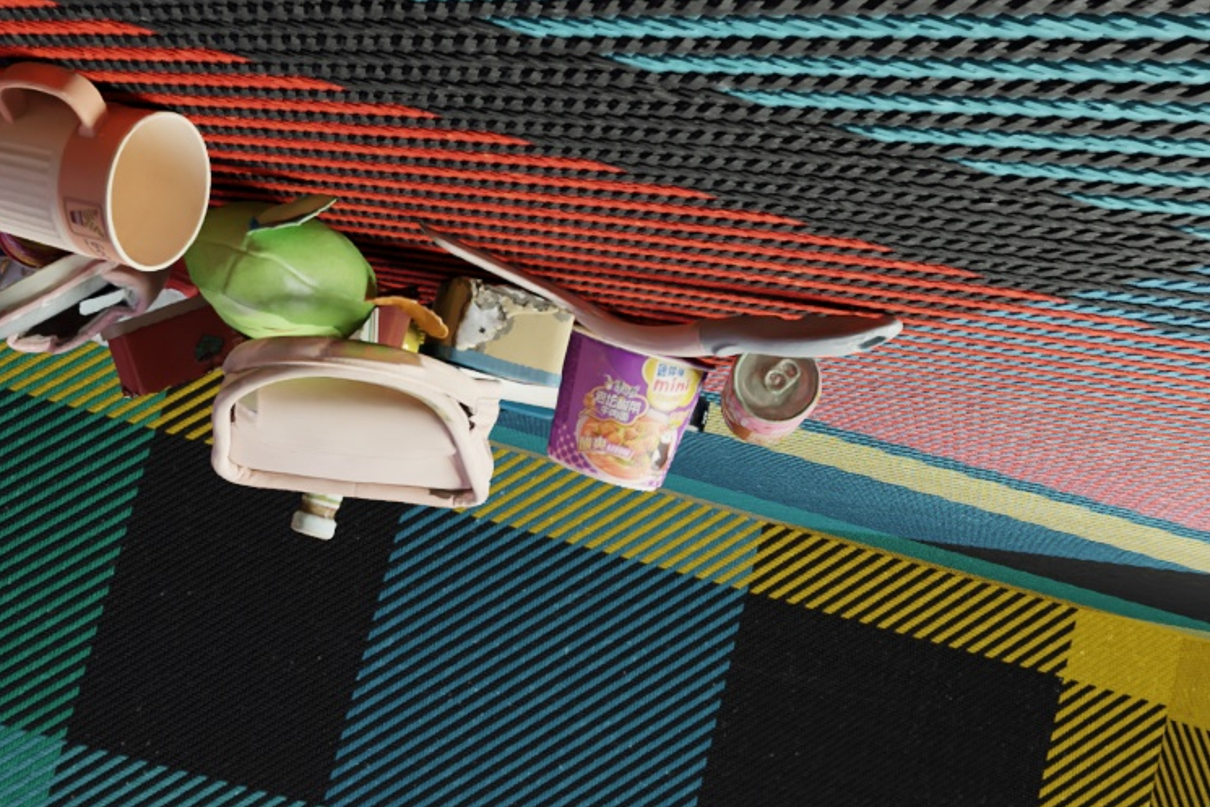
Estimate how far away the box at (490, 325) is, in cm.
104.3
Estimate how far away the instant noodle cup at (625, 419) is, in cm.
105.3
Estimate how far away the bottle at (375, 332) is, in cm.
119.6
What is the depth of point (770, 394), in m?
0.96
